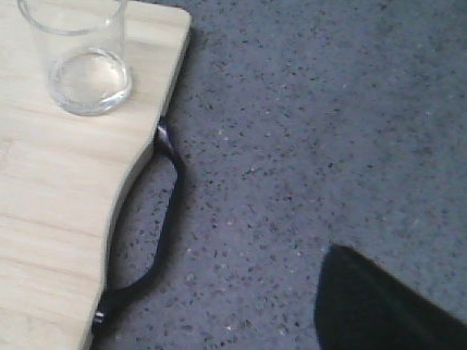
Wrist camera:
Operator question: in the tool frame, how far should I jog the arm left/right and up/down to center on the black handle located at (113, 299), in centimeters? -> left: 1.7 centimeters, then down: 6.7 centimeters
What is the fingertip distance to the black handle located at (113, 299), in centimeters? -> approx. 11.0 centimeters
